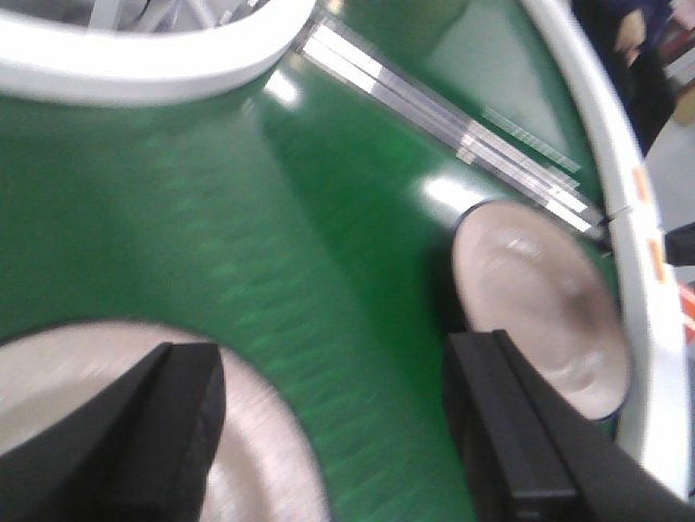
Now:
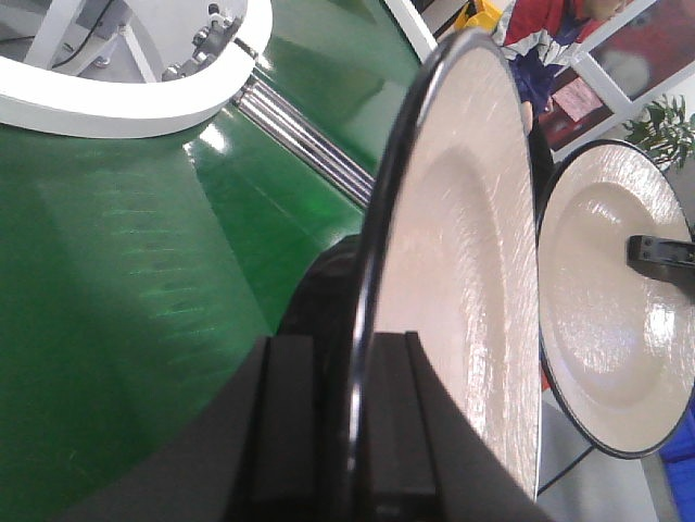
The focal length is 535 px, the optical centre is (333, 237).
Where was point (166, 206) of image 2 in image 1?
[231, 171]
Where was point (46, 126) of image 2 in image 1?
[89, 93]
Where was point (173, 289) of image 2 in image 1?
[245, 266]
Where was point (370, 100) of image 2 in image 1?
[453, 26]
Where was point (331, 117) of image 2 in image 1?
[409, 51]
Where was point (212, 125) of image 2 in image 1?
[277, 73]
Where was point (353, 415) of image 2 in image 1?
moved
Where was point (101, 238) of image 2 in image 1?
[162, 215]
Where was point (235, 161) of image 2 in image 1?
[304, 112]
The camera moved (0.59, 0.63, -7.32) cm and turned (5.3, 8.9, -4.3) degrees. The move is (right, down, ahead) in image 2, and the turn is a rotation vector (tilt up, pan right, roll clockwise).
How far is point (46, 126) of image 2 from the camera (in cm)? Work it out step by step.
Match in image 1: (89, 93)
Lens distortion: small
Corrected for the turn = (89, 93) rotated by (-5.3, -8.9, 4.3) degrees = (-2, 113)
Disparity in x = -2 - 46 = -48 px
Pixels from centre = -2 - 333 = -335 px
Depth = (focal length × move right - pixels from centre × move ahead) / disparity = (535 × 0.59 - (-335) × (-7.32)) / (-48) = (315.65 - 2452.2) / (-48) = -2136.55 / (-48) = 44.5 cm
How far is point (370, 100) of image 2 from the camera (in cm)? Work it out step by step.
Match in image 1: (453, 26)
Lens distortion: small
Corrected for the turn = (453, 26) rotated by (-5.3, -8.9, 4.3) degrees = (378, 92)
Disparity in x = 378 - 370 = 8 px, too small to triangulate
Depth ≈ 92.0 cm
